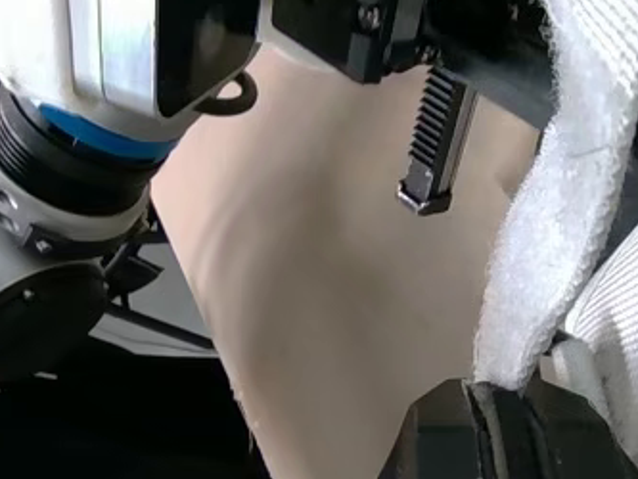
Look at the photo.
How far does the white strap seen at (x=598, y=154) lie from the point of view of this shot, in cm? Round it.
8cm
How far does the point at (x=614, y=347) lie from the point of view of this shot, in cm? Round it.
10cm
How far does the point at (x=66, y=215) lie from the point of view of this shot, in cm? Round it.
28cm
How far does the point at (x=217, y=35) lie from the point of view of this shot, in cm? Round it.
15cm
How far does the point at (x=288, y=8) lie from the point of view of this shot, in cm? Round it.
16cm
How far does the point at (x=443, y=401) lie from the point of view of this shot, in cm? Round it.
8cm
